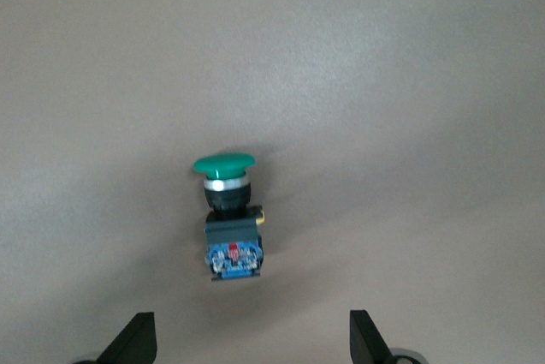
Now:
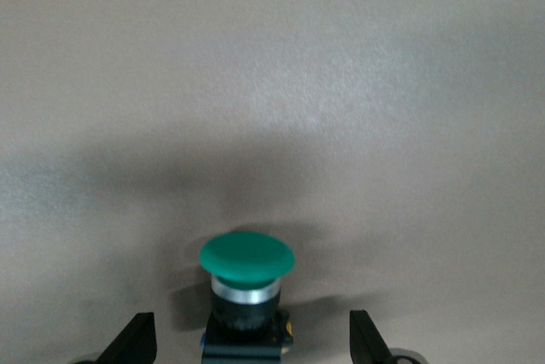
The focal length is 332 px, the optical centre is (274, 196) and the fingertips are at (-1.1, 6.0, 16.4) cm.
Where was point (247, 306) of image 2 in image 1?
[228, 191]
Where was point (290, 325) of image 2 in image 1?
[263, 212]
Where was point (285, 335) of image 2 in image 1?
[258, 213]
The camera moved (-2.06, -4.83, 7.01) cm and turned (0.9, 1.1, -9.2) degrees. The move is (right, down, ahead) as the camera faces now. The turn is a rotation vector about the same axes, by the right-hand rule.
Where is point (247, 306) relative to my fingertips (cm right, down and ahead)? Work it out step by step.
In image 1: (228, 191)
Lens distortion: small
Corrected for the turn = (228, 191) rotated by (-0.9, -1.1, 9.2) degrees = (223, 188)
Disparity in y = 188 - 306 = -118 px
Pixels from centre = 188 - 196 = -8 px
Depth = (focal length * move down - pixels from centre * move ahead) / disparity = (332 * (-4.83) - (-8) * 7.01) / (-118) = (-1603.56 - (-56.08)) / (-118) = -1547.48 / (-118) = 13.1 cm
Right of the camera = (x - centre x) * depth / focal length = (247 - 274) * 13.1 / 332 = -1.1 cm
Down from the camera = (y - centre y) * depth / focal length = (306 - 196) * 13.1 / 332 = 4.3 cm
Offset = (right, down, depth) - fingertips = (-1.1, 4.3, 13.1) - (-1.1, 6.0, 16.4) = (0.0, -1.7, -3.3) cm
Between the fingers? no
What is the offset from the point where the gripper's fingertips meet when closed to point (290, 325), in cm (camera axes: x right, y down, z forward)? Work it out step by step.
In image 1: (263, 212)
Lens distortion: small
Corrected for the turn = (263, 212) rotated by (-0.9, -1.1, 9.2) degrees = (254, 215)
Disparity in y = 215 - 325 = -110 px
Pixels from centre = 215 - 196 = 19 px
Depth = (focal length * move down - pixels from centre * move ahead) / disparity = (332 * (-4.83) - 19 * 7.01) / (-110) = (-1603.56 - 133.19) / (-110) = -1736.75 / (-110) = 15.8 cm
Right of the camera = (x - centre x) * depth / focal length = (290 - 274) * 15.8 / 332 = 0.8 cm
Down from the camera = (y - centre y) * depth / focal length = (325 - 196) * 15.8 / 332 = 6.1 cm
Offset = (right, down, depth) - fingertips = (0.8, 6.1, 15.8) - (-1.1, 6.0, 16.4) = (1.9, 0.1, -0.6) cm
Between the fingers? yes
